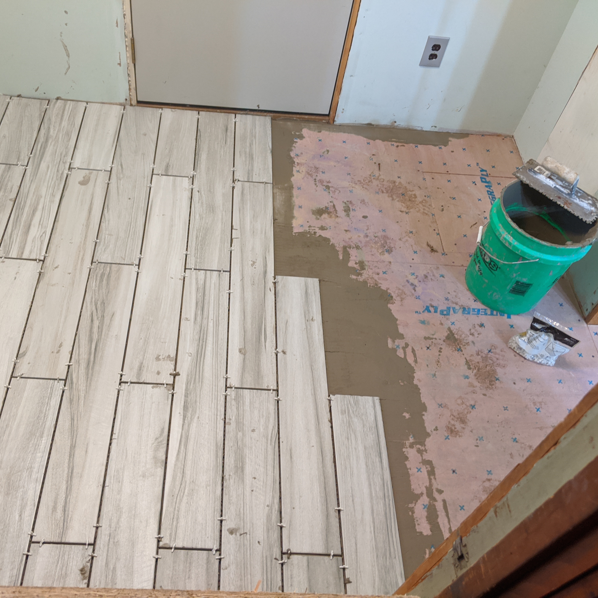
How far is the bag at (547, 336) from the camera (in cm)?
201.7
